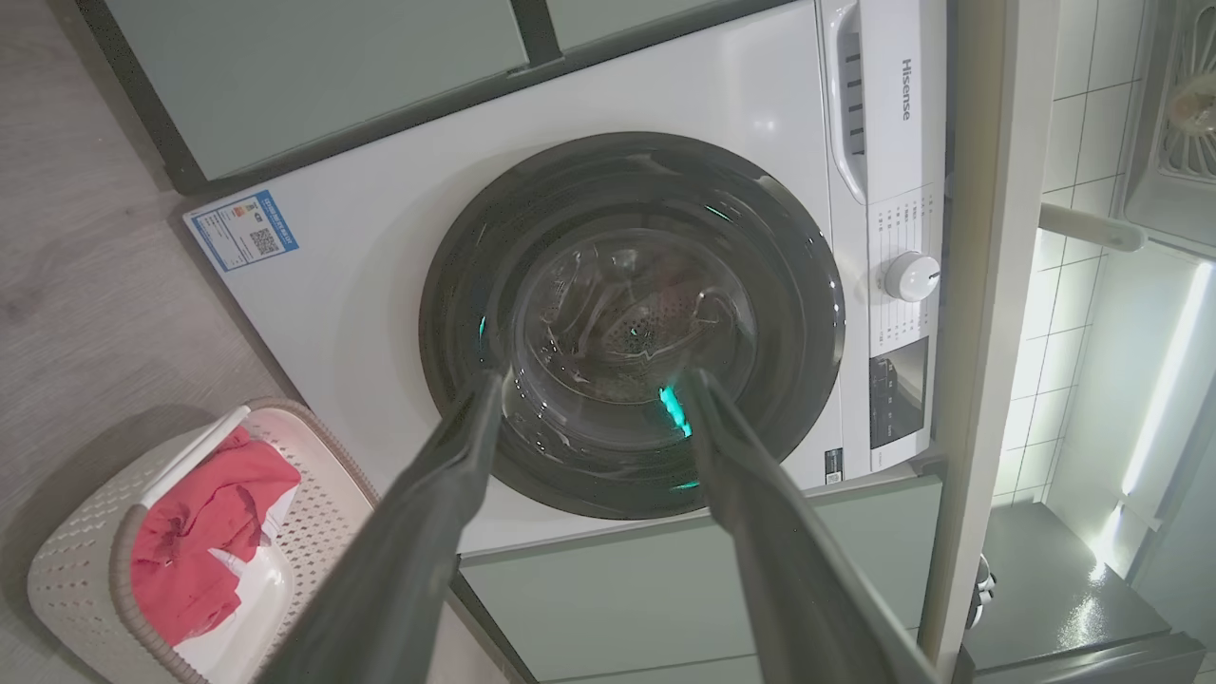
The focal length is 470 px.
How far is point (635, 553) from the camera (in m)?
0.760
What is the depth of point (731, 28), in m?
0.417
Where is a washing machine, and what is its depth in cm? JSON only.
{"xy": [660, 217], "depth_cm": 50.6}
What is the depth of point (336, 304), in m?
0.574
